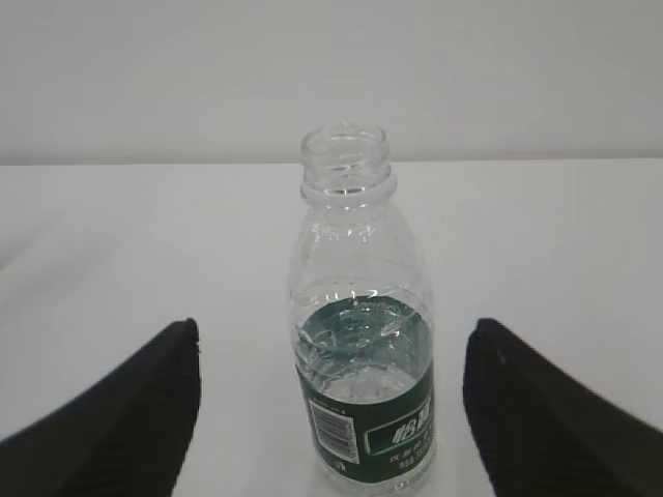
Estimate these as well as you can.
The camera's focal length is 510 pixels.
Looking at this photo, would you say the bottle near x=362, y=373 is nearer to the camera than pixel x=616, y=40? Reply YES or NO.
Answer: YES
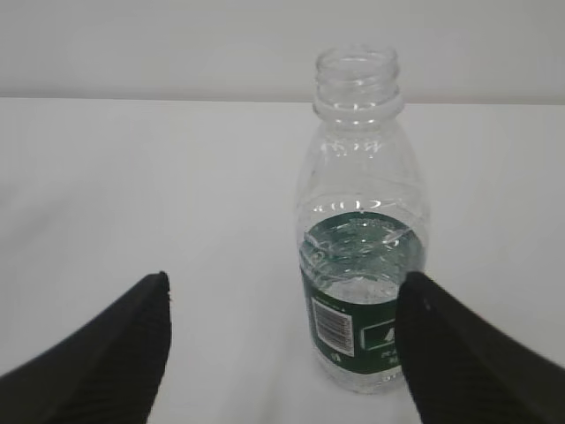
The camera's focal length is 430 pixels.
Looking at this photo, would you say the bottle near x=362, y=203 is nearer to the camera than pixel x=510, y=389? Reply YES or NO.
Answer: NO
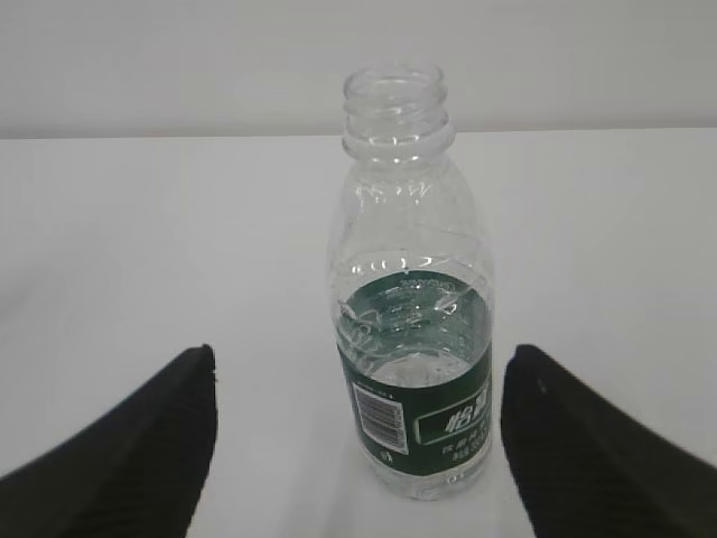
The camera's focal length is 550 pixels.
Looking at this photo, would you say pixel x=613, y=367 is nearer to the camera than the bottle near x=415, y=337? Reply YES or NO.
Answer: NO
